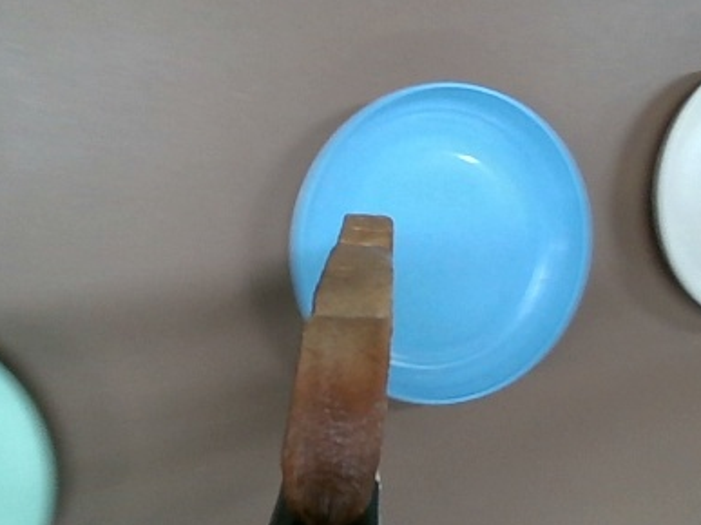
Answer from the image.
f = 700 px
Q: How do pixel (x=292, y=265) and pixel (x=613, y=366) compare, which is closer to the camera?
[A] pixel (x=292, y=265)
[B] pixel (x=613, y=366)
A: [A]
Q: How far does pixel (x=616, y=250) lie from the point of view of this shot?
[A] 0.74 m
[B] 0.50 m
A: [B]
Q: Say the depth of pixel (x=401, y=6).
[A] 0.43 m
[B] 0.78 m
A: [A]
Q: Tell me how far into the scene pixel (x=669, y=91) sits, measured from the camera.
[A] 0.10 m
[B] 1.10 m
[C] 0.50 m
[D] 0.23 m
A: [C]
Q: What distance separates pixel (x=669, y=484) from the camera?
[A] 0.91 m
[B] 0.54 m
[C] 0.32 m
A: [B]
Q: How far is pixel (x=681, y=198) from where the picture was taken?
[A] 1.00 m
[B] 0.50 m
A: [B]
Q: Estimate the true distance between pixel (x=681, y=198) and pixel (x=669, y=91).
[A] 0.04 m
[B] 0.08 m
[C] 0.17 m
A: [B]
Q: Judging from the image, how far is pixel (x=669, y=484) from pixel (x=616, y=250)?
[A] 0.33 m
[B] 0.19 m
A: [B]
